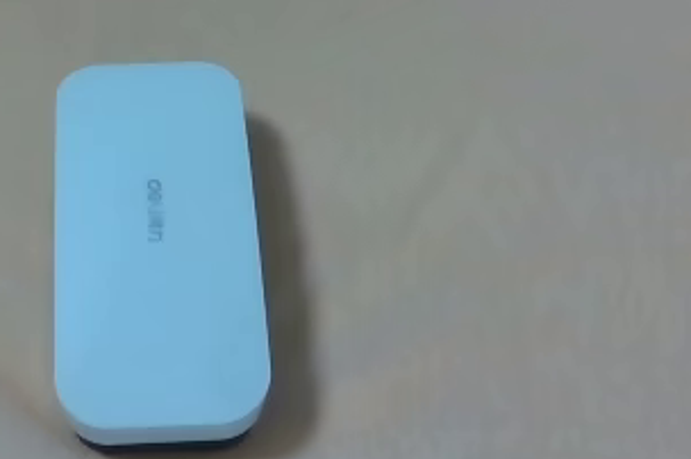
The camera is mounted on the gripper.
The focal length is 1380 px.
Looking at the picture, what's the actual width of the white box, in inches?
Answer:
2.3 in.
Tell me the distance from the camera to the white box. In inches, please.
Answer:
15.2 in.
